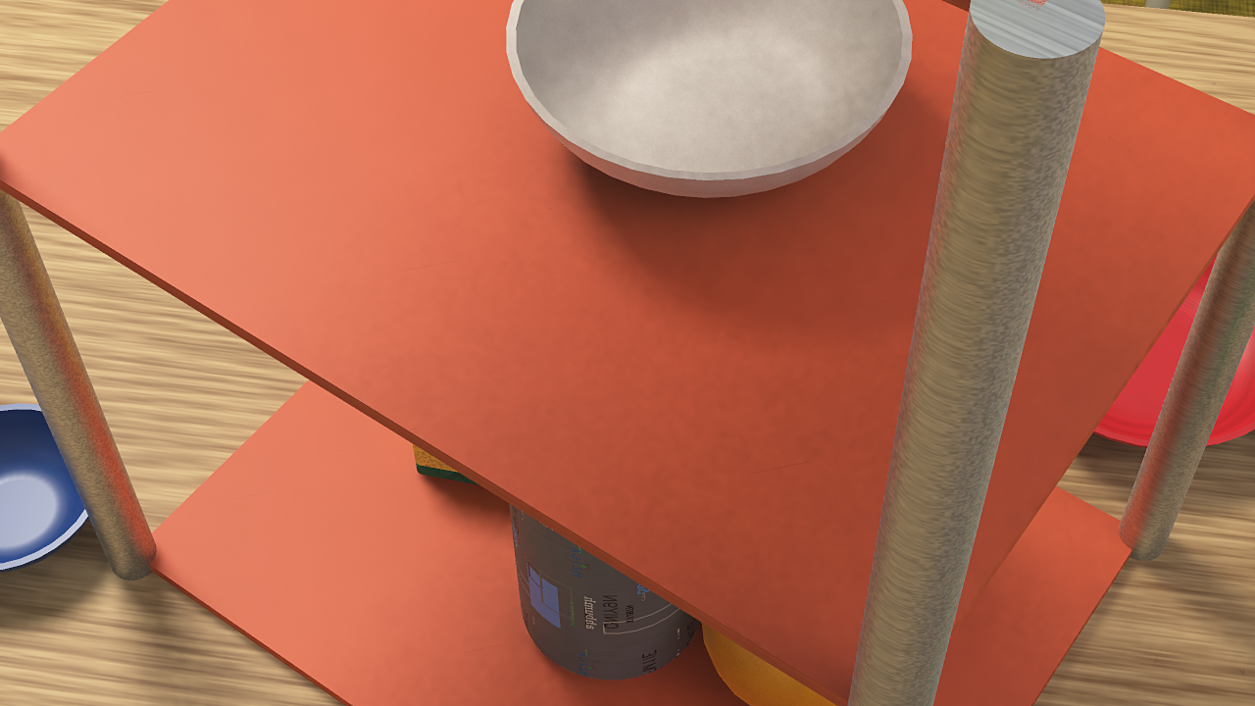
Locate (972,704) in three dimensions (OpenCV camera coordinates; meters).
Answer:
(0.134, 0.136, 0.726)

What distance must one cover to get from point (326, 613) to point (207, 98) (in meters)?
0.241

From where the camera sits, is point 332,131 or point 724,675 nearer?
point 332,131

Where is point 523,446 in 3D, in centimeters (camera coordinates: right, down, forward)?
(-2.9, 2.6, 51.8)

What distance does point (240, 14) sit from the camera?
2.058 ft

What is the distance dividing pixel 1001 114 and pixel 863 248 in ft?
0.907

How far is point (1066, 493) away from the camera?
78.5 cm

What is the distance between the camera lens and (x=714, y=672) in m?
0.736

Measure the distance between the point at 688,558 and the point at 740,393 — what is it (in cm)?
5.6

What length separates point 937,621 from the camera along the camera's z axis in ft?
1.333

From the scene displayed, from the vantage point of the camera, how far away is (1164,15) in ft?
3.189

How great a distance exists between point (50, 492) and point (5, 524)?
0.022 m

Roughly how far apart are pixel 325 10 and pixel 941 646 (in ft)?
1.067

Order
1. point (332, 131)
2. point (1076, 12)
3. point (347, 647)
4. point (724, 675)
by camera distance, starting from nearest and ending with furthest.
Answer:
point (1076, 12) < point (332, 131) < point (724, 675) < point (347, 647)

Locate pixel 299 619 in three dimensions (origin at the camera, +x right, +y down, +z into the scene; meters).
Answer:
(-0.132, 0.107, 0.753)

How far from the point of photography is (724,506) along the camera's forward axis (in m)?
0.505

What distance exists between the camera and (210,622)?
0.759 meters

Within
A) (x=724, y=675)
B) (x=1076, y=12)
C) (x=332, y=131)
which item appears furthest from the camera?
(x=724, y=675)

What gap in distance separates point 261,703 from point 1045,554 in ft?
1.056

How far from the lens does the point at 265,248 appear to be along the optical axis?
564 mm

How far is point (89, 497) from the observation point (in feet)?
2.372

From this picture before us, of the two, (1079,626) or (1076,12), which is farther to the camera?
(1079,626)

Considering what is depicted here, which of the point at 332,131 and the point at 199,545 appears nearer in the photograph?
the point at 332,131
